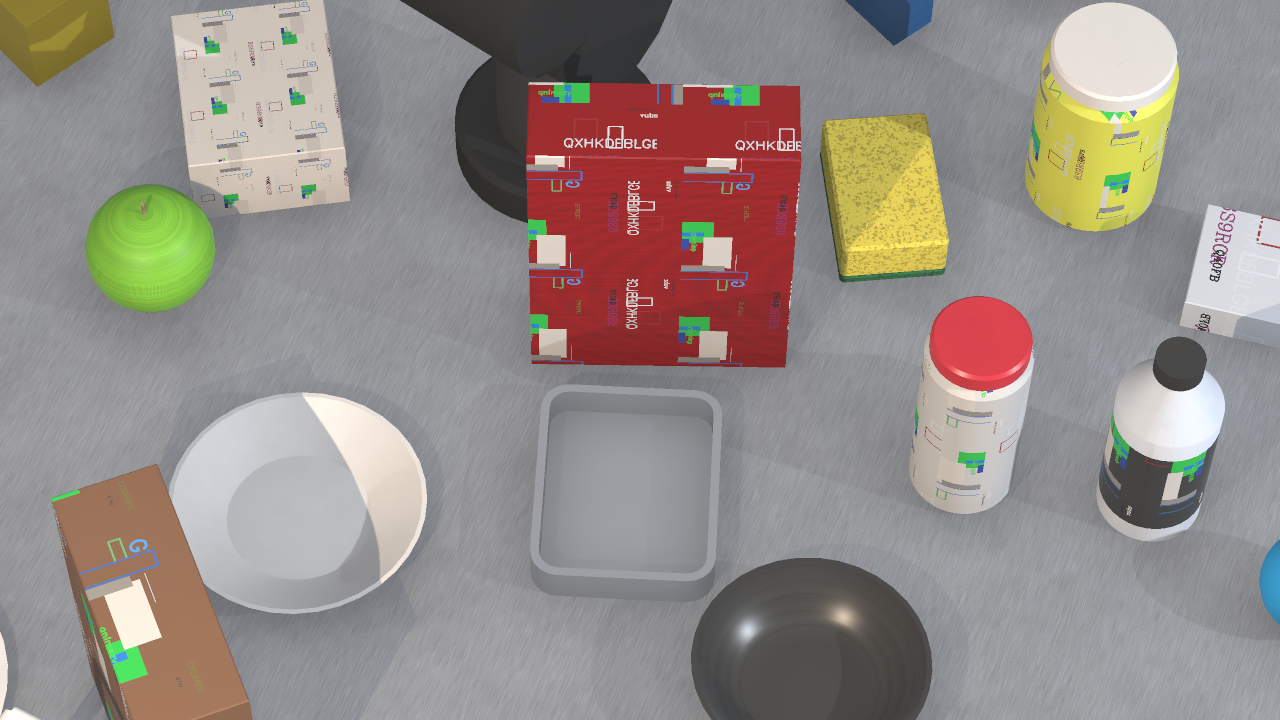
the jar @ <971, 404> distance from viewpoint: 2.2 meters
point <1182, 606> distance from viewpoint: 2.3 meters
the sponge @ <883, 197> distance from viewpoint: 2.4 meters
the box @ <260, 108> distance from viewpoint: 2.4 meters
